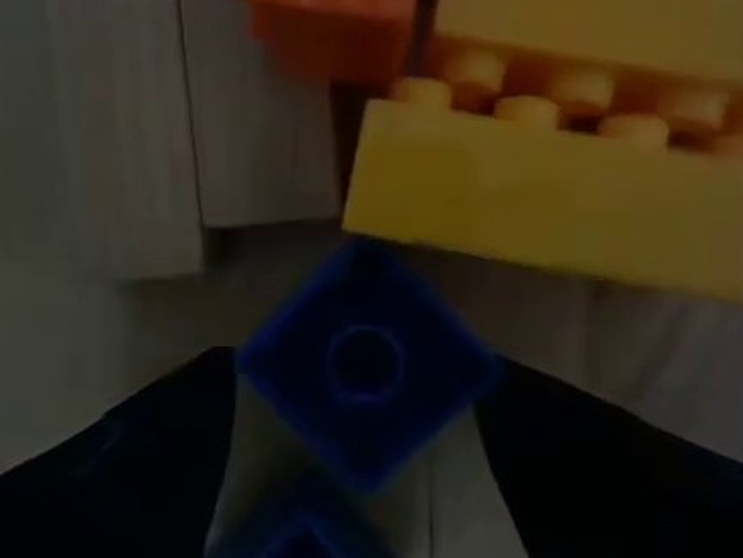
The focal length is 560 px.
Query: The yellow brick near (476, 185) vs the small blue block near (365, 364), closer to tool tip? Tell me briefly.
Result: Pretty sure it's the small blue block.
